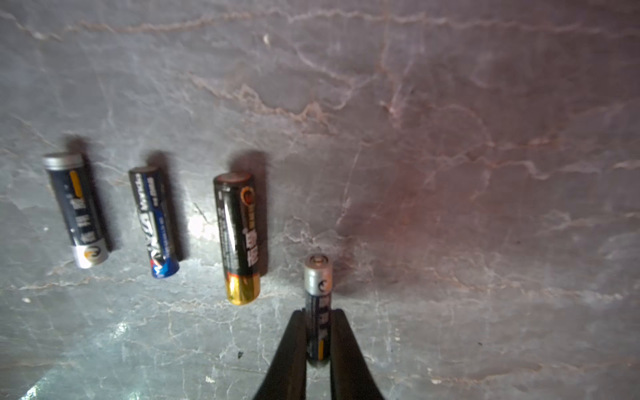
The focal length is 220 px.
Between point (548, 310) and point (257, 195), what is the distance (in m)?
0.15

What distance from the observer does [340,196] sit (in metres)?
0.09

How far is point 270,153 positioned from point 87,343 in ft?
0.45

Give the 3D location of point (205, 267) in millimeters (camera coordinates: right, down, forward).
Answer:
(-50, 30, 101)

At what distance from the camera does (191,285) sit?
0.10 m

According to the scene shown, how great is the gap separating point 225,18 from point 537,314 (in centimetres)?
18.0

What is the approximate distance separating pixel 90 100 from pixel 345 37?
9.0cm

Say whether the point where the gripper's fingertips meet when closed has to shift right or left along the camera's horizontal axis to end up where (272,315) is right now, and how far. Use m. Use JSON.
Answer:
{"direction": "left", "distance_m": 0.022}

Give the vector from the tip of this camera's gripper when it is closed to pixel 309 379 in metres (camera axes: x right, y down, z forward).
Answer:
(-0.004, 0.046, 0.032)

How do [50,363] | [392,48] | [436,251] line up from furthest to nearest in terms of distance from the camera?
[50,363] > [436,251] > [392,48]

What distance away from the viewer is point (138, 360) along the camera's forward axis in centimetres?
12.1

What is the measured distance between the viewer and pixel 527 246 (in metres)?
0.10

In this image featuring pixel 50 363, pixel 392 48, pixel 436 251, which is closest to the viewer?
pixel 392 48

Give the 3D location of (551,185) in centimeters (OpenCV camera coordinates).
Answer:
(9.4, -0.4, 8.9)

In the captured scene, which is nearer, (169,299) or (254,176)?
(254,176)

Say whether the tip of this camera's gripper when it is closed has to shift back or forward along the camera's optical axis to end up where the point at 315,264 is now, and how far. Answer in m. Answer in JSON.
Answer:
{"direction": "back", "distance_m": 0.019}

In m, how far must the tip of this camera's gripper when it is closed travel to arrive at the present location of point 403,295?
0.04

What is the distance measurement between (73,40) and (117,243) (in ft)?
0.23

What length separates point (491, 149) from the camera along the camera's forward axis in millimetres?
84

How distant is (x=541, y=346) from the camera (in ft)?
0.39

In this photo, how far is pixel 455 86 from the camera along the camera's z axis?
0.08 m

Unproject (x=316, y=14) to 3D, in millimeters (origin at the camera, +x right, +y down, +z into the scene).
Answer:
(0, -53, 70)

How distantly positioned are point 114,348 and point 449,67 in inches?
7.67

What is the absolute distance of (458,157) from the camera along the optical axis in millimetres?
85

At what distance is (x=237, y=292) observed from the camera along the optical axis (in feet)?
0.29

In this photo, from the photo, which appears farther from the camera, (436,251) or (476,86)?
(436,251)

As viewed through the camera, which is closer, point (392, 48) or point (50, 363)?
point (392, 48)
